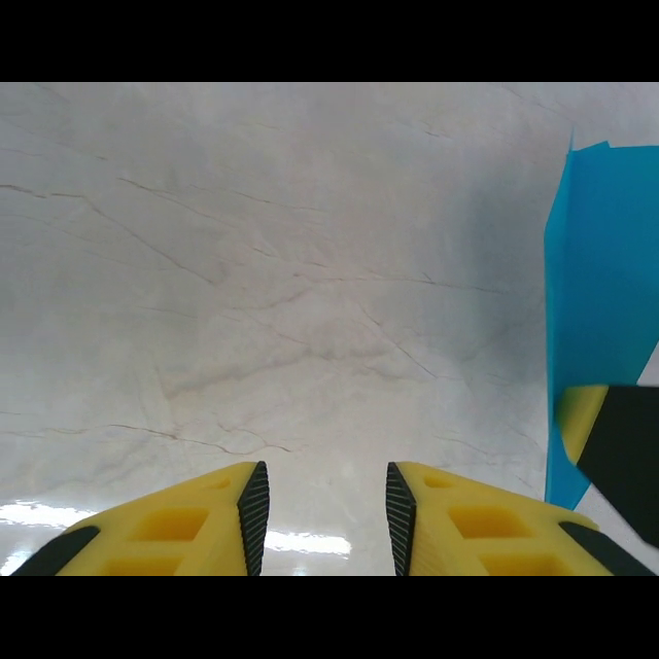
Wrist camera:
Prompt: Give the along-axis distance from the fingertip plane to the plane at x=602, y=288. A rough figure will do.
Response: 106 millimetres forward.

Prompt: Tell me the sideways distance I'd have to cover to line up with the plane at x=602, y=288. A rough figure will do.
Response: For the plane at x=602, y=288: 128 millimetres to the right.

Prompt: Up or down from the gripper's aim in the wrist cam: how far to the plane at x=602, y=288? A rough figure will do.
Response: Estimate: 9 millimetres up.

